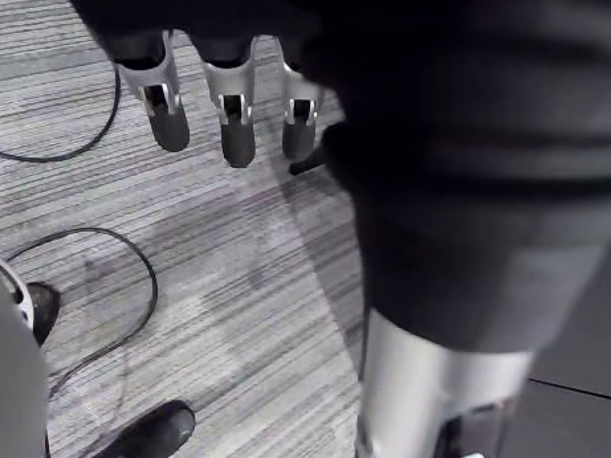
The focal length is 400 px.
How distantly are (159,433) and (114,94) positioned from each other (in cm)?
50.8

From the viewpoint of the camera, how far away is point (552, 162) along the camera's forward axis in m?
0.042

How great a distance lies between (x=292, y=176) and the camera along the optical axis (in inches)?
29.49

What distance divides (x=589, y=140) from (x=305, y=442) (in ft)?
2.520

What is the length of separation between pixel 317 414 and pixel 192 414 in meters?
0.229

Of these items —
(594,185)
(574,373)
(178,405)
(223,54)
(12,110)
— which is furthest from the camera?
(178,405)

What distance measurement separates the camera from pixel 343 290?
78.2cm

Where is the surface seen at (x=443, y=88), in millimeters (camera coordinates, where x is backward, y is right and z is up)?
(-42, 14, 15)

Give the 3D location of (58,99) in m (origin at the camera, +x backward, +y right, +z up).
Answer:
(-0.557, -0.357, 0.186)

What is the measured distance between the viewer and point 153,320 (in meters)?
0.599

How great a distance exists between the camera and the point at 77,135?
567 mm

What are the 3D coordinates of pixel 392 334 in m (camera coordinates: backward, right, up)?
(-0.055, 0.012, -0.014)

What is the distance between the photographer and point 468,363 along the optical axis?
0.050 m

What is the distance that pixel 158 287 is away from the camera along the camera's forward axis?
0.606 metres

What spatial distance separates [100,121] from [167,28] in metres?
0.595

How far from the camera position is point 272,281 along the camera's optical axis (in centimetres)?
70.5

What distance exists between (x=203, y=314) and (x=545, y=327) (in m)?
0.632

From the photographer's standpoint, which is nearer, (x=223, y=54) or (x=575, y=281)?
(x=575, y=281)

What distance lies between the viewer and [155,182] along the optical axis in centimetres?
61.8

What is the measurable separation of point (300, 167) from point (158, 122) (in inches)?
23.41

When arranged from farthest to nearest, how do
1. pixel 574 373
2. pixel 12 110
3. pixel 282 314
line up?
pixel 282 314
pixel 12 110
pixel 574 373

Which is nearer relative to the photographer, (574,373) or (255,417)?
(574,373)

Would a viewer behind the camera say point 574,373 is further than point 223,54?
Yes
